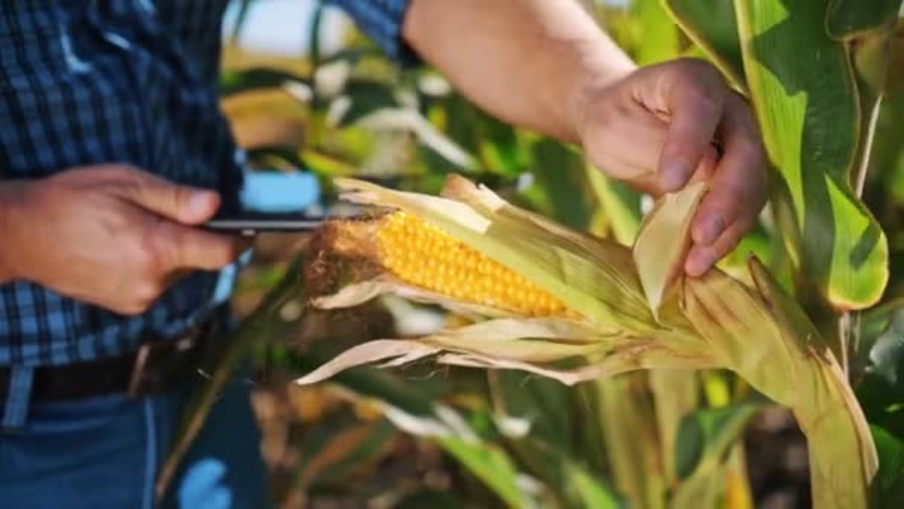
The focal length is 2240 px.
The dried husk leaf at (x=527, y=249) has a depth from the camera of 1.32 m.
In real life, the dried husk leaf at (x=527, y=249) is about 0.20 m long.
